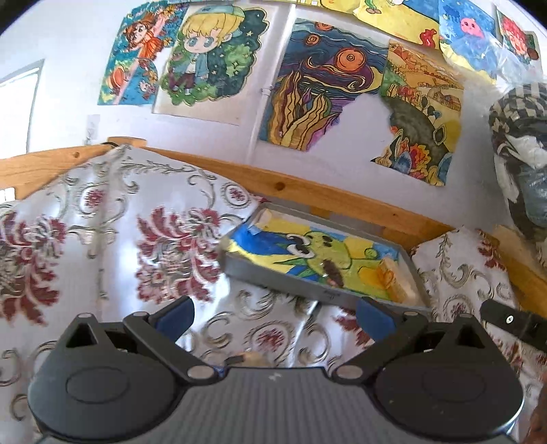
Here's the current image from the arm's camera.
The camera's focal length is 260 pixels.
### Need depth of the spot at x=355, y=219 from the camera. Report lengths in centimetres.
57.5

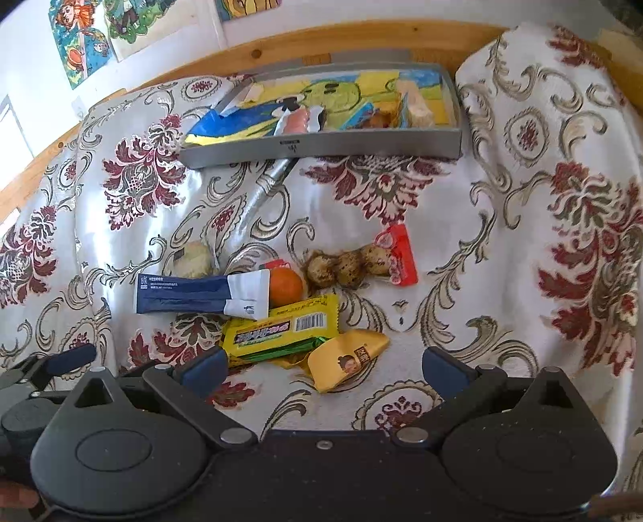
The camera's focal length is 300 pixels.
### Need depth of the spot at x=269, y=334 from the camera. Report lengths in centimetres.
23.4

